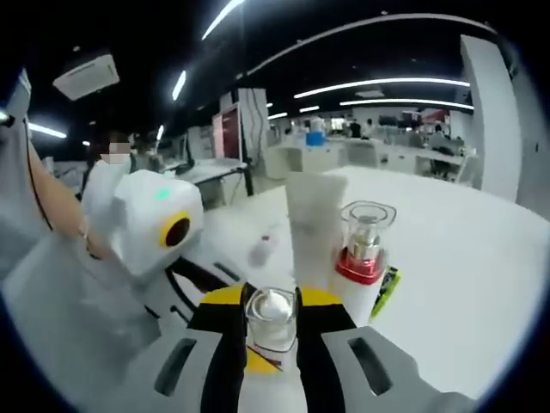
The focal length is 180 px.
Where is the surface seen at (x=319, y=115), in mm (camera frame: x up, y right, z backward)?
(2449, 1264, -4333)

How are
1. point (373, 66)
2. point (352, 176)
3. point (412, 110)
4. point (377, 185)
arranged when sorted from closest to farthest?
1. point (377, 185)
2. point (352, 176)
3. point (373, 66)
4. point (412, 110)

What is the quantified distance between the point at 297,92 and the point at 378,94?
7.016 feet

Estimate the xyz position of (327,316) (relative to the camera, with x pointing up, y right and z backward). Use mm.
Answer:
(-50, 26, -70)

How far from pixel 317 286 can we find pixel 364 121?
5.02m

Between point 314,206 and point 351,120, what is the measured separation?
5034mm

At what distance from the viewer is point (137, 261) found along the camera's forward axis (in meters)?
0.09

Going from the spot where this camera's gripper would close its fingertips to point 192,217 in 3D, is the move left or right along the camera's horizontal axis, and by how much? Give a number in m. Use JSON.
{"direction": "left", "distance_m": 0.064}

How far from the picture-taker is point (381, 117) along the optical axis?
3577mm

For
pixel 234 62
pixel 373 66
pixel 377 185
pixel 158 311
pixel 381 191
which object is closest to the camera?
pixel 158 311

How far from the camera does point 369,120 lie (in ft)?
12.53

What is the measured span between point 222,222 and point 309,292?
0.48 m

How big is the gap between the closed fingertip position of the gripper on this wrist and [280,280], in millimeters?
174

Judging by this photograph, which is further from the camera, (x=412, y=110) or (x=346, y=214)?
(x=412, y=110)

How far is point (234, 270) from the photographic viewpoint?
0.16 m

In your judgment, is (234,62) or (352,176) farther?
(352,176)

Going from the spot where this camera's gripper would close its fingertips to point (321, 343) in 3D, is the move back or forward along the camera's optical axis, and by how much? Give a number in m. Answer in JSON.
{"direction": "back", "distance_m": 0.076}

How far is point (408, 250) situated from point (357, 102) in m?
4.92

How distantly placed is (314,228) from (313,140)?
3.12 metres

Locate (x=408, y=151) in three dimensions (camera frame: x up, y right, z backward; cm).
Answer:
(79.1, 192.0, -194.6)

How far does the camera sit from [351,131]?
13.475 ft

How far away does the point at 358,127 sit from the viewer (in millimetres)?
3982

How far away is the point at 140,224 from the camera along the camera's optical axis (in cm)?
8.4

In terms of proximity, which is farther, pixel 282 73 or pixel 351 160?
pixel 282 73

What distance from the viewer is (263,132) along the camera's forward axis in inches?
165.76

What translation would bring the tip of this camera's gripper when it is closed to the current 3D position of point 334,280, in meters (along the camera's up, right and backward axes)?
(-0.002, 0.038, -0.003)

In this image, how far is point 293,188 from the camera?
154mm
